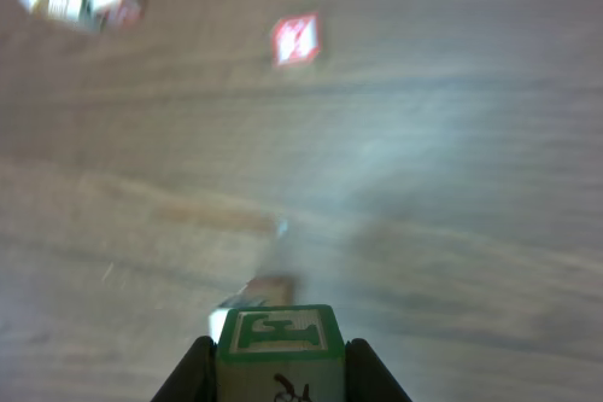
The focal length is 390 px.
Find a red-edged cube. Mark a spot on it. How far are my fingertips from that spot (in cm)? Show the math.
Where the fingertips would meet: pixel (294, 359), depth ≈ 9.5 cm
Red-edged cube: pixel (294, 31), depth ≈ 28.3 cm
Ahead = object depth - fingertip depth = 28.3 - 9.5 = 18.8 cm
Right of the fingertips ≈ 0.0 cm
Down from the fingertips ≈ -16.8 cm
Total distance = sqrt(ahead^2 + right^2 + down^2) = sqrt(18.8^2 + 0.0^2 + (-16.8)^2) = 25.2 cm
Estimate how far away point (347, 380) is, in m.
0.075
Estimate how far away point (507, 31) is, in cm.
28.2
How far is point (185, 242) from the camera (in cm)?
34.5
